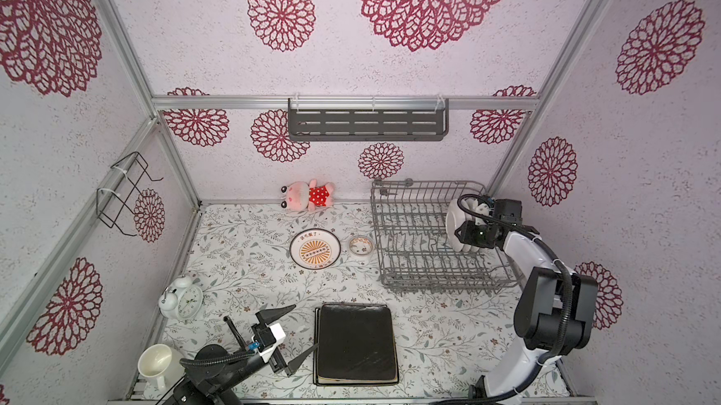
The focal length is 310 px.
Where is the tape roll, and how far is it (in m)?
(360, 245), 1.099 m
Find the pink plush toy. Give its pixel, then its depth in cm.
(297, 196), 116.2 cm
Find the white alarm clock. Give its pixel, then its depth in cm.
(183, 300), 87.1 cm
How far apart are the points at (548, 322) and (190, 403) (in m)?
0.63
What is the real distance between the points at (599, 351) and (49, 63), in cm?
140.7
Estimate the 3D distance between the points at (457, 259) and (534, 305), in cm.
56.0
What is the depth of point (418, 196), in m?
1.24
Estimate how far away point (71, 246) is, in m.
0.63
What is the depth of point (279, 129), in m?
1.04
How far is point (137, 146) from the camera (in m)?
0.87
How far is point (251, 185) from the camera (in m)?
1.22
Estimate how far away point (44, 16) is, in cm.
60.5
